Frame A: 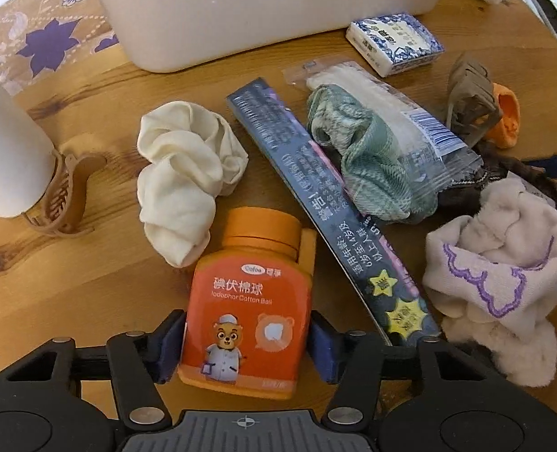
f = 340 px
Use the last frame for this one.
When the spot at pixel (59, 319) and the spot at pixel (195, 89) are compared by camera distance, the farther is the spot at pixel (195, 89).
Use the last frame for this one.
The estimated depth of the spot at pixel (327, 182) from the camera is 15 centimeters.
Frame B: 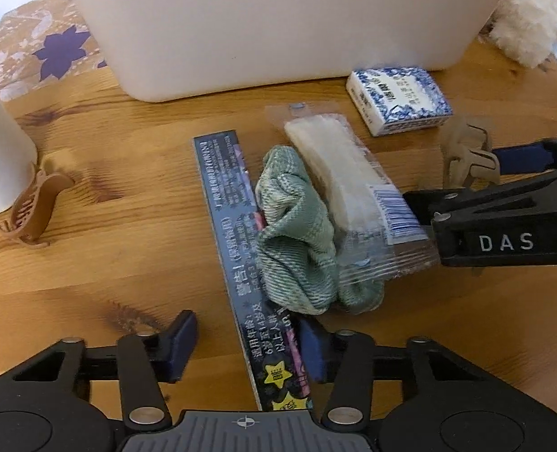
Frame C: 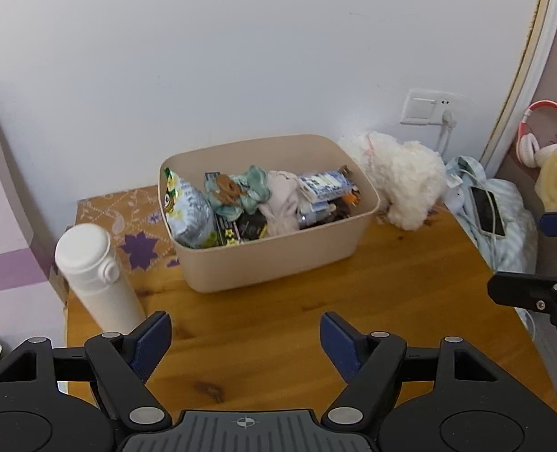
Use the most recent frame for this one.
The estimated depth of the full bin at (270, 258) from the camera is 45 centimeters.
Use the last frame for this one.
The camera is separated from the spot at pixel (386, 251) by 57 centimeters.
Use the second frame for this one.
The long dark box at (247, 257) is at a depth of 14 centimeters.
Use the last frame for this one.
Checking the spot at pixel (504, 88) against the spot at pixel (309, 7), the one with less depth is the spot at pixel (309, 7).
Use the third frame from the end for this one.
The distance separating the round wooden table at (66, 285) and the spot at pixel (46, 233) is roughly 3 centimeters.
